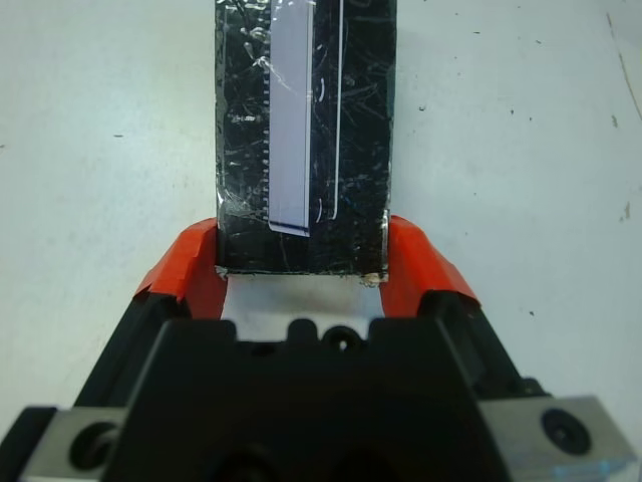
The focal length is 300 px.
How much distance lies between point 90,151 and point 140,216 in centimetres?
4.2

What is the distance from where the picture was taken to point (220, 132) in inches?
4.12

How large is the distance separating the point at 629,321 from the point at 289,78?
192 mm

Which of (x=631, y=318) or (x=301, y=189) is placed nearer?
(x=301, y=189)

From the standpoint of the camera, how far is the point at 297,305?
135 mm

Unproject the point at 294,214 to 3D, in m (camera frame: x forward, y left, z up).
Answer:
(0.105, 0.003, 0.014)

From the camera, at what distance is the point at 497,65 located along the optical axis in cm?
16.3

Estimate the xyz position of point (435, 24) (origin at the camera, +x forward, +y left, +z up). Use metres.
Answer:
(0.164, -0.073, 0.126)

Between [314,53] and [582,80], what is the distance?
171mm

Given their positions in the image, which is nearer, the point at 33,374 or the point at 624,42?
the point at 33,374

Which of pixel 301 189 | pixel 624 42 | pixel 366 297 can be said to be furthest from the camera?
pixel 624 42

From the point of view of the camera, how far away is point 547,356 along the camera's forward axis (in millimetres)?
136

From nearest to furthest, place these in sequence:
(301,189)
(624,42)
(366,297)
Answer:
(301,189) < (366,297) < (624,42)

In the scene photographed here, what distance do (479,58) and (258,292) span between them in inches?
6.77

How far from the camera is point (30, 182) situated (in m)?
0.138

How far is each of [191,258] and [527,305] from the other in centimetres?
14.8

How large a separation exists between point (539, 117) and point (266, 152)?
0.154 metres

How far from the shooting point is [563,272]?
0.144m

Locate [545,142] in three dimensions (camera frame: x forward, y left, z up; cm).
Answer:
(15.7, -12.7, 5.9)

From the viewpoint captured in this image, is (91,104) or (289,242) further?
(91,104)

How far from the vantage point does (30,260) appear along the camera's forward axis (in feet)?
0.430

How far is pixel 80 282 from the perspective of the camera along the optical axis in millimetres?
131

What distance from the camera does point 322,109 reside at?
103 millimetres
